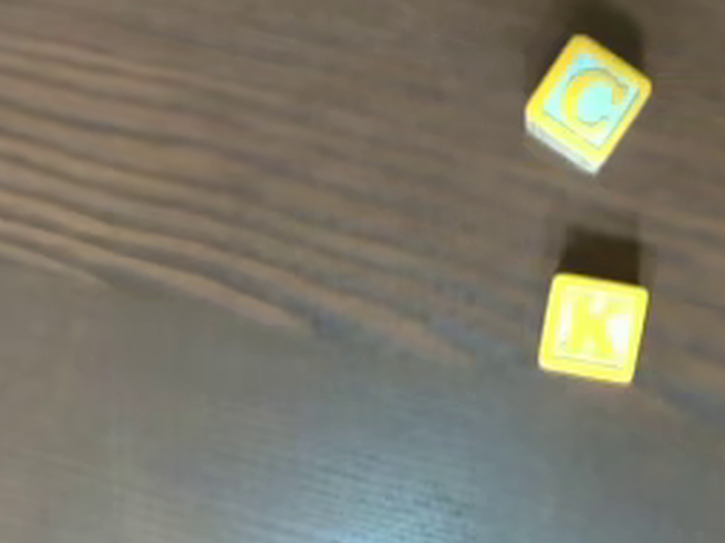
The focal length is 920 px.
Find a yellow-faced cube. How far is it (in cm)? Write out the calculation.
Position in the image: (593, 94)
Edge pixels: (556, 148), (616, 58)
Span in the image = √((616 - 556)² + (148 - 58)²) = 108 px
Actual span ≈ 3.2 cm
Distance = focal length × actual span / span in the image = 920 × 3.2 / 108 = 27.3 cm
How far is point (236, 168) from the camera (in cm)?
32.3
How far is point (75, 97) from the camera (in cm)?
32.4
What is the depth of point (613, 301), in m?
0.288
